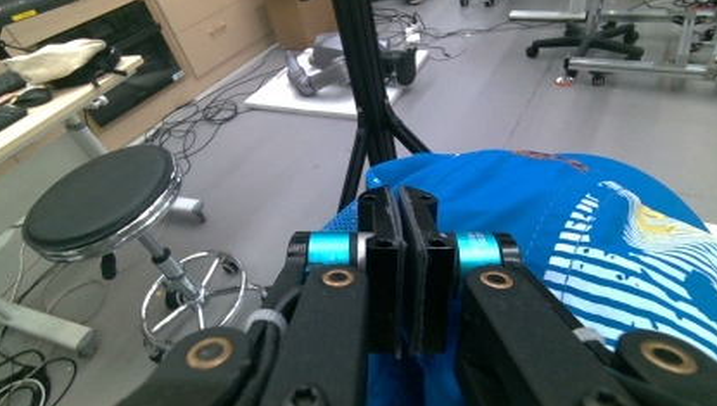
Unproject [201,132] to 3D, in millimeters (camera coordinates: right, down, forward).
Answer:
(-871, -392, 2068)

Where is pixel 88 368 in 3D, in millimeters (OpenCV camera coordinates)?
(-820, 505, 1131)

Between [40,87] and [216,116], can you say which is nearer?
[40,87]

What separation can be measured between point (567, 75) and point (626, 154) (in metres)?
0.583

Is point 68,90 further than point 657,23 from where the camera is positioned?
No

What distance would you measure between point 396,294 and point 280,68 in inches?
101.88

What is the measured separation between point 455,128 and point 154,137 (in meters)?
1.666

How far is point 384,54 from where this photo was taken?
1925 millimetres

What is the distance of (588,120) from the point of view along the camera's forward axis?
1.509 meters

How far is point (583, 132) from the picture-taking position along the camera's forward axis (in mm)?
1466

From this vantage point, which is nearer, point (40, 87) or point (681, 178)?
point (40, 87)

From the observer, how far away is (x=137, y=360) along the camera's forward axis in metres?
1.121

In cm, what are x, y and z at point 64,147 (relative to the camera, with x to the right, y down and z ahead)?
(-108.3, -20.4, 136.7)

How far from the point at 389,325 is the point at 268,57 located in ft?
9.287

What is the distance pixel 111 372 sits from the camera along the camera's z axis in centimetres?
110.6

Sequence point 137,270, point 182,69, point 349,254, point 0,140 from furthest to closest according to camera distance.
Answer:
point 182,69 → point 137,270 → point 0,140 → point 349,254

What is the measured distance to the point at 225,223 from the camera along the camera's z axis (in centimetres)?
148.5

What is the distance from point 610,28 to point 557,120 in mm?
728

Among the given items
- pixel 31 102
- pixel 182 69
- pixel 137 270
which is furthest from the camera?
pixel 182 69

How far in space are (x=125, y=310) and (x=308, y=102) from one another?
49.96 inches

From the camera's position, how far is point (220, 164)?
1.787 metres

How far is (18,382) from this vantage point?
112.3 cm

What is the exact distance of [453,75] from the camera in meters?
1.982
